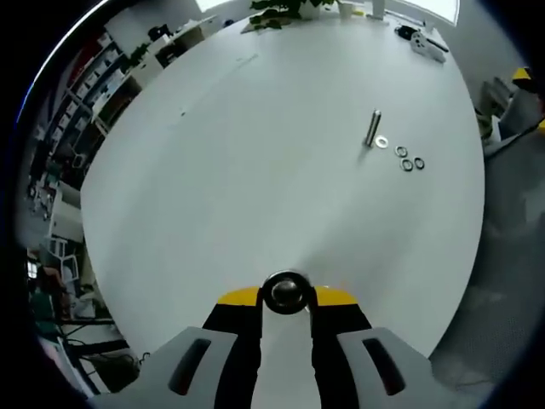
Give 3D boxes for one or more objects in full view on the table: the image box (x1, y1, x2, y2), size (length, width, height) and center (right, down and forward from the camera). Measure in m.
metal bolt: [364, 110, 382, 147]; [0.011, 0.011, 0.061]; [0.116, -0.086, 0.177] m

